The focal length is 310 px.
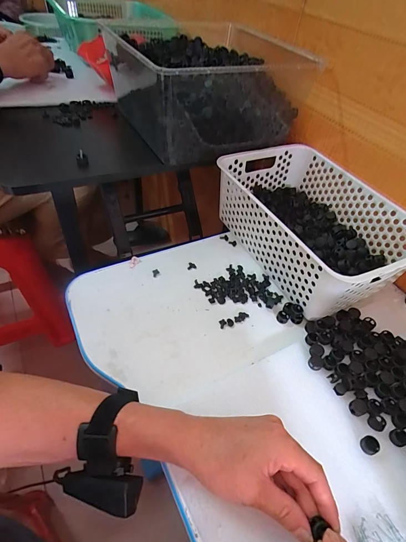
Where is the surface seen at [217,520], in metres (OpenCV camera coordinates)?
(0.013, 0.225, 0.280)

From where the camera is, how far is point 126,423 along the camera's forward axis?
0.920 feet

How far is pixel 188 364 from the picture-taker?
38.5 cm

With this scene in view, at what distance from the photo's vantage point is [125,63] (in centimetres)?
72.4

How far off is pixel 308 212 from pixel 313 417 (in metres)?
0.353

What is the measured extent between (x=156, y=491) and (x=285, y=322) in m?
0.730

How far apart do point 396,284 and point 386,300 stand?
47 millimetres

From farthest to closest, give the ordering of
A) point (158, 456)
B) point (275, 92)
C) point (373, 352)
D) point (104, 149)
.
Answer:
point (104, 149), point (275, 92), point (373, 352), point (158, 456)

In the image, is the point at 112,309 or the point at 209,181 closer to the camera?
the point at 112,309

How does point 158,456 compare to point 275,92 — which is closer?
point 158,456

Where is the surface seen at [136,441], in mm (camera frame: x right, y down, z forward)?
(-59, 151, 277)

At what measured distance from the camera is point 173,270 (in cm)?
49.4

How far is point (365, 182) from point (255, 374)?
0.365m

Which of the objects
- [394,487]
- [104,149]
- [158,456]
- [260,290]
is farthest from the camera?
[104,149]

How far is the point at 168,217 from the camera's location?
1.496 m

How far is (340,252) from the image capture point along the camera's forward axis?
481 mm

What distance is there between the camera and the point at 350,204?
0.537m

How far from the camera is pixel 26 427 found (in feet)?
0.912

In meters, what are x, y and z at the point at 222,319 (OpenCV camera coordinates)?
(0.027, 0.068, 0.435)

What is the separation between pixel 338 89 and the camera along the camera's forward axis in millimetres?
505

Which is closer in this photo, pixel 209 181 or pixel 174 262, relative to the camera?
pixel 174 262

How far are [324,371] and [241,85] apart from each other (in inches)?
17.31

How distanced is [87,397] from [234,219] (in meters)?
0.355
